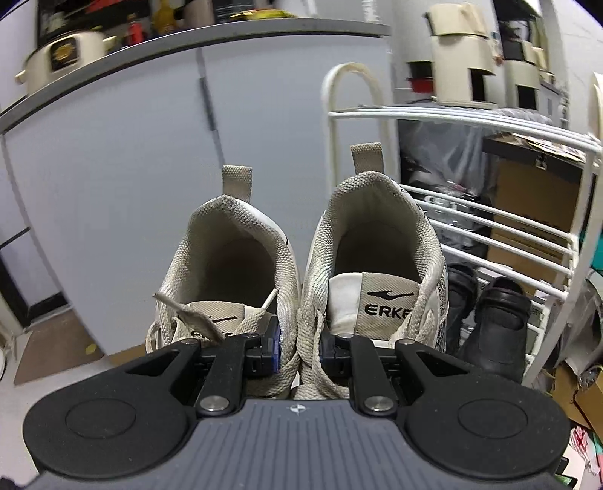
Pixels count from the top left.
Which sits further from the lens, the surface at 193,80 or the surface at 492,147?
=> surface at 492,147
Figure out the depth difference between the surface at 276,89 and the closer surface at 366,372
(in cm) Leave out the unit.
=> 47
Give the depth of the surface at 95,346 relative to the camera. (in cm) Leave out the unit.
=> 79
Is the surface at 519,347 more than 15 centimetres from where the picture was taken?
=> Yes
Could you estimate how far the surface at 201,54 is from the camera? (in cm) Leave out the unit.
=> 44
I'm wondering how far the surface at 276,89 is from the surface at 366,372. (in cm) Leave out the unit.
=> 62
